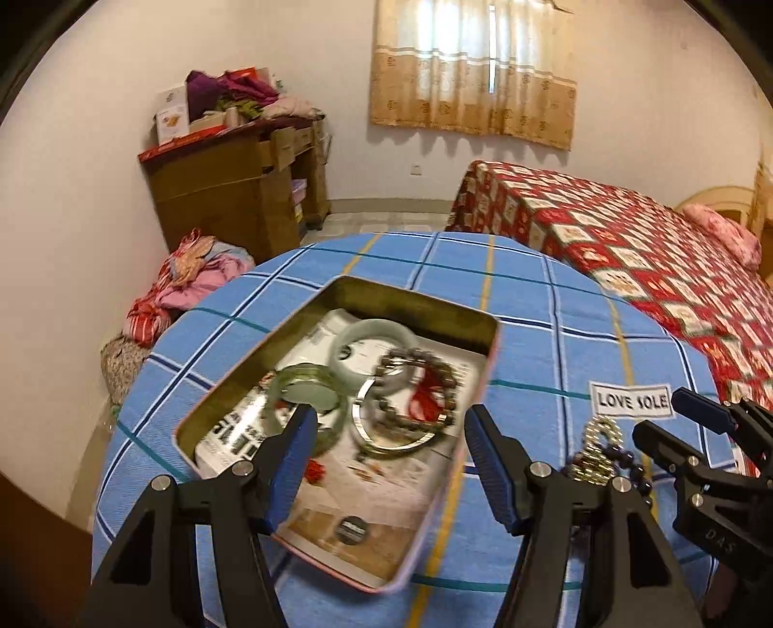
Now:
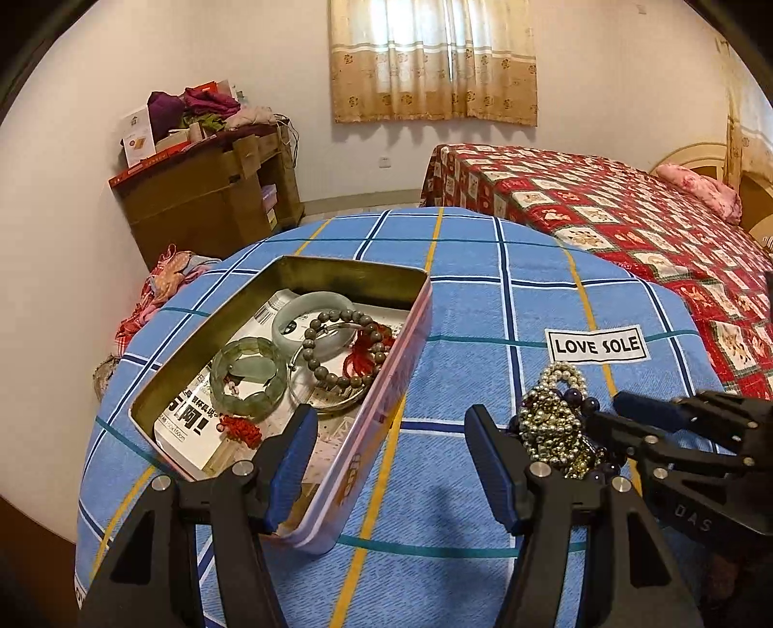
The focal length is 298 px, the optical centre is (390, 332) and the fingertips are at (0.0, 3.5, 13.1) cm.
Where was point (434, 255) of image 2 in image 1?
[489, 291]
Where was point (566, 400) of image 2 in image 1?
[606, 453]
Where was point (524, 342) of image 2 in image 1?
[572, 393]
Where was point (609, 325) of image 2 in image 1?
[644, 381]
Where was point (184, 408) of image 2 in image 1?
[232, 433]
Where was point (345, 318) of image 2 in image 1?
[416, 357]
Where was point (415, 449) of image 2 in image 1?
[477, 494]
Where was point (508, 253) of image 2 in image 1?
[558, 298]
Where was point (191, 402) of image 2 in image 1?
[239, 427]
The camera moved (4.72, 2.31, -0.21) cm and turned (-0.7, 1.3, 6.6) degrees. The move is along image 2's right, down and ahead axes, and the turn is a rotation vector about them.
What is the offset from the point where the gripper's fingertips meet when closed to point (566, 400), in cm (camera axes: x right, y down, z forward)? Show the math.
Match in image 1: (606, 453)
Lens distortion: too large to triangulate
Depth by eye ≈ 15.7 cm
Right of the camera ≈ 10.9 cm
Down from the camera ≈ 4.1 cm
Offset = (right, down, depth) − fingertips = (10.9, 4.1, 15.7) − (0.0, 3.5, 13.1) = (10.9, 0.6, 2.6) cm
Would the fingertips close on that exact spot? no
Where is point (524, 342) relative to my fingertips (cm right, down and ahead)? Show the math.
Match in image 1: (572, 393)
Lens distortion: too large to triangulate
Depth by eye ≈ 22.0 cm
Right of the camera ≈ 10.7 cm
Down from the camera ≈ 0.7 cm
Offset = (right, down, depth) − fingertips = (10.7, 0.7, 22.0) − (0.0, 3.5, 13.1) = (10.7, -2.8, 8.9) cm
Would the fingertips close on that exact spot? no
